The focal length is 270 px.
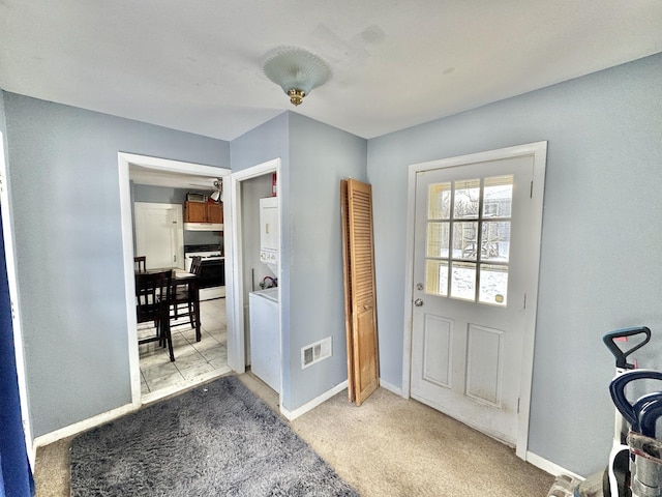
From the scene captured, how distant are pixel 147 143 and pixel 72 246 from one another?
95cm

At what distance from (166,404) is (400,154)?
2914 millimetres

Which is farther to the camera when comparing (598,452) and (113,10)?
(598,452)

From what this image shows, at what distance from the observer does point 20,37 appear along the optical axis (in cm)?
119

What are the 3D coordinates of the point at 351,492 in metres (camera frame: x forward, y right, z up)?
(1.53, 0.11, -1.37)

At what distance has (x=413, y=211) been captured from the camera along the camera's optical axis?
2285 mm

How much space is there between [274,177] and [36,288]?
1.87m

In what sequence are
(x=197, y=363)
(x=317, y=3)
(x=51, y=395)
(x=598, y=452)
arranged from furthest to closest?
(x=197, y=363)
(x=51, y=395)
(x=598, y=452)
(x=317, y=3)

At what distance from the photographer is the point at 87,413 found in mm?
2039

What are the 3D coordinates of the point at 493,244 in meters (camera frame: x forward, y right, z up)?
(1.89, 1.14, 0.03)

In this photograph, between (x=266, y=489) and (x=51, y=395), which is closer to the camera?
(x=266, y=489)

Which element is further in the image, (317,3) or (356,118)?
(356,118)

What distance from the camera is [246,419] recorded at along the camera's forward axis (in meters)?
2.12

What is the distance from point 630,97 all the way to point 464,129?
813mm

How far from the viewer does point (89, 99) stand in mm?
1794

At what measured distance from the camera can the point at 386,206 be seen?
2494 mm

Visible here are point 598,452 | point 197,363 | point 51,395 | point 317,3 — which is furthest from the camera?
point 197,363

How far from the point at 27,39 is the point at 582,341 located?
3152mm

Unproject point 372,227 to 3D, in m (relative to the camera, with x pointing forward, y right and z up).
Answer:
(2.58, 0.40, 0.20)

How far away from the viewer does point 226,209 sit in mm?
2781

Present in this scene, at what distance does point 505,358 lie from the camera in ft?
6.14

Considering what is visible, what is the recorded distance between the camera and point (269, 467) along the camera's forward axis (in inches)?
66.5

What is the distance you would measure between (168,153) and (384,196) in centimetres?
192
